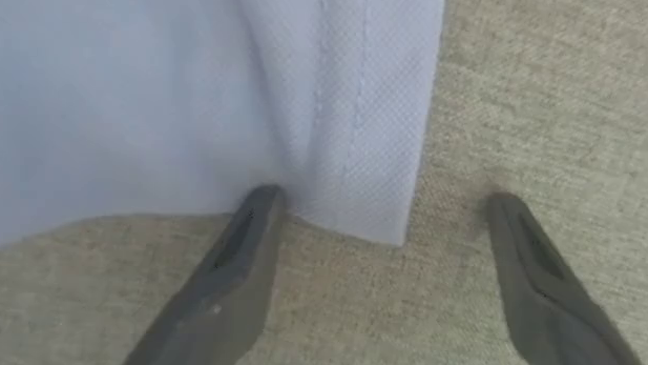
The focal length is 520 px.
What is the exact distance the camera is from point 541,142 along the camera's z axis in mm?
94

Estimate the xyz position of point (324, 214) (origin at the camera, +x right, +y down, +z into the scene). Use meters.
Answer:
(0.000, 0.006, 0.094)

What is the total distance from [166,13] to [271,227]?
4.0 cm

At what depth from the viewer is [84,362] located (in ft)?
0.335

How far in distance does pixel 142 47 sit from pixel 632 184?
96 mm

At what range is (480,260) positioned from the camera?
10.1 cm

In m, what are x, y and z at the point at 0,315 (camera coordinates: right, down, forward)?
(-0.058, 0.024, 0.098)

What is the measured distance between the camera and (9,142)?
0.296 ft

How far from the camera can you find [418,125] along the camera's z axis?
0.295 feet

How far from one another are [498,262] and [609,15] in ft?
0.162

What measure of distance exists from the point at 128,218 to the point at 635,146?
98 millimetres

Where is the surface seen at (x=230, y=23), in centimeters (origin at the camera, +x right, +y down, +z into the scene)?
(-1.5, -2.7, 8.7)

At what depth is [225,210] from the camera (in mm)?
99

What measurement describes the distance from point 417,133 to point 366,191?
1.4 cm

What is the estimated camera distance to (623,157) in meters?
0.097

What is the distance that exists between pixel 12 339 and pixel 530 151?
0.333 feet

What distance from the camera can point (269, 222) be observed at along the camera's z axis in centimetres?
9.2

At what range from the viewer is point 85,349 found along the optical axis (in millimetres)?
102
